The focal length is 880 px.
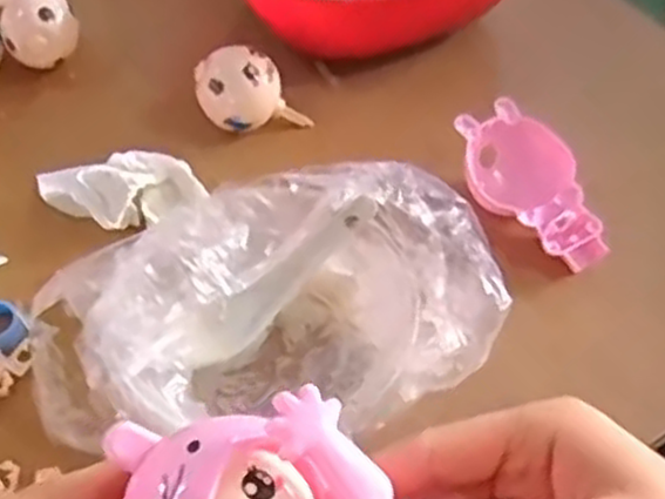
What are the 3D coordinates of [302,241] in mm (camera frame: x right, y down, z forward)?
(-15, -4, 439)

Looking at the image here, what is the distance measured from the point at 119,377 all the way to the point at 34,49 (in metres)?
0.26

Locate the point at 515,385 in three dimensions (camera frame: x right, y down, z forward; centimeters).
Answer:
(9.1, 6.8, 44.0)

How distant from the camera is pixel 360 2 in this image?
1.687ft

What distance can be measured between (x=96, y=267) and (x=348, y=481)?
0.24 meters

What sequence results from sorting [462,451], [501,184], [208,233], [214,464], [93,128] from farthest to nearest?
[93,128], [501,184], [208,233], [462,451], [214,464]

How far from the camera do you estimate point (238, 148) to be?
1.748 ft

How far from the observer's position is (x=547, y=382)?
44.5cm

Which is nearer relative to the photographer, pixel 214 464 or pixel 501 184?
pixel 214 464

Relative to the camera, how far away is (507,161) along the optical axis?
51.0 cm

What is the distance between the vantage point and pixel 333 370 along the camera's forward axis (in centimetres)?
43.7

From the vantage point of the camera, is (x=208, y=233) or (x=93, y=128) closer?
(x=208, y=233)

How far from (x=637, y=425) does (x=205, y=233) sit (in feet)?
0.77

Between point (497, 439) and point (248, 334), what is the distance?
202 millimetres

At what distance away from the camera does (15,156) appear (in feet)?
1.73

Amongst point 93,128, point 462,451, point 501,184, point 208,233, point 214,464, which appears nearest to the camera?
point 214,464

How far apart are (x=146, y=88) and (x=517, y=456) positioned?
0.39 metres

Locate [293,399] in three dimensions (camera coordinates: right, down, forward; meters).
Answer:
(-0.010, 0.038, 0.222)

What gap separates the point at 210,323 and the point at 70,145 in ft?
0.54

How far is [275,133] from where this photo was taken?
542 mm

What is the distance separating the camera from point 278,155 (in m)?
0.54

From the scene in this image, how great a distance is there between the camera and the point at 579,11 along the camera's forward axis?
0.64 metres

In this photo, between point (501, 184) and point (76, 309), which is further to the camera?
point (501, 184)
